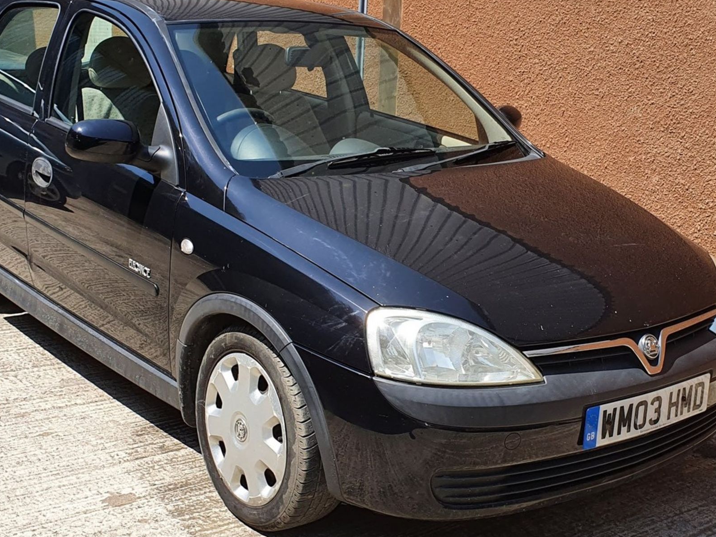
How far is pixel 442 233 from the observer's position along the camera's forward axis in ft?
10.1

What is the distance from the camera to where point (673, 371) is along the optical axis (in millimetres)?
2995

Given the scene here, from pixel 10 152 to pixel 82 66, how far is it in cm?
53

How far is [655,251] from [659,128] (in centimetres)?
187

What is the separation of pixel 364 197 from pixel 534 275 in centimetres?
60

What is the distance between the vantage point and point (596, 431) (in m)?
2.82

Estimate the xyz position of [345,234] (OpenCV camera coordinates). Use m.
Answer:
(-0.03, -0.10, 2.94)

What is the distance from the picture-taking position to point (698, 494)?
11.9ft

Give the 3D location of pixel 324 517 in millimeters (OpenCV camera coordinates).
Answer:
(-106, 782, 3215)

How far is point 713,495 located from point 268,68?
2191 mm

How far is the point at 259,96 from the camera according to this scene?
3.57 m

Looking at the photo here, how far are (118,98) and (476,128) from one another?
54.8 inches

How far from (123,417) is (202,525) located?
871mm

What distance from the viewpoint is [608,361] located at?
286cm

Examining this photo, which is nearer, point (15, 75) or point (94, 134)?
point (94, 134)

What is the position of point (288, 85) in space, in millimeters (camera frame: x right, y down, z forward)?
(-252, -667, 3709)

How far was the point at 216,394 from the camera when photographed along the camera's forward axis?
10.5 ft

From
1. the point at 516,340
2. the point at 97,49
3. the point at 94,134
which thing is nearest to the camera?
the point at 516,340

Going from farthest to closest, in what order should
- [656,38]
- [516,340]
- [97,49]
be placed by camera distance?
[656,38] → [97,49] → [516,340]

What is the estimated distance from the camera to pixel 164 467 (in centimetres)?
348

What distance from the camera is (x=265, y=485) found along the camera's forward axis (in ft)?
9.97

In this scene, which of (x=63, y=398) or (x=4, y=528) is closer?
(x=4, y=528)

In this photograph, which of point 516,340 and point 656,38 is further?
point 656,38
